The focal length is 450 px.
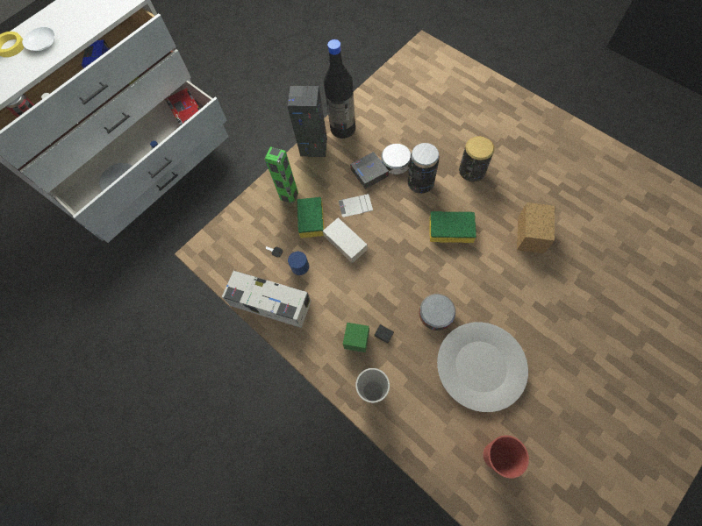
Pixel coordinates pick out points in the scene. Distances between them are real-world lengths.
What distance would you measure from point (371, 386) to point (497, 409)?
0.936ft

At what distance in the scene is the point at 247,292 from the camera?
1.09m

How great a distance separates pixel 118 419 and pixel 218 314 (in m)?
0.61

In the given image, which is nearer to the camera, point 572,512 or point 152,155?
point 572,512

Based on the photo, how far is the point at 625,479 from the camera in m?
0.95

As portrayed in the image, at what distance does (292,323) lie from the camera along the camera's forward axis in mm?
1110

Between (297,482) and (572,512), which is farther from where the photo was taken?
(297,482)

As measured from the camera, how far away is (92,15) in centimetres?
172.3

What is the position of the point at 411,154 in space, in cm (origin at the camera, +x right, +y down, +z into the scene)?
(15.4, -27.3, 114.2)

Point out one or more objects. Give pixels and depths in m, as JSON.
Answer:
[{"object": "box", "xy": [535, 228], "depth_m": 1.107}, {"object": "cylinder", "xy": [298, 263], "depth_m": 1.137}, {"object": "jar", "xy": [423, 167], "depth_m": 1.142}, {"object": "sponge", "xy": [310, 217], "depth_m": 1.199}]

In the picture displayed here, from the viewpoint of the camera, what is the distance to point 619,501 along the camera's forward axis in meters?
0.94

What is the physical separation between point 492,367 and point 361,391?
0.32 m

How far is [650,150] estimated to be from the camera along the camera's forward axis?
7.698 feet

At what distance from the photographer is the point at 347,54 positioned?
8.929ft

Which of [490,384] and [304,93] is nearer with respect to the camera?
[490,384]

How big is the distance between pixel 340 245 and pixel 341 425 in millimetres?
1038

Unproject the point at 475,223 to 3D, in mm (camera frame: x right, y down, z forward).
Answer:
(320, -101, 1167)

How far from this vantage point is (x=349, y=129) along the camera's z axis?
1310 mm
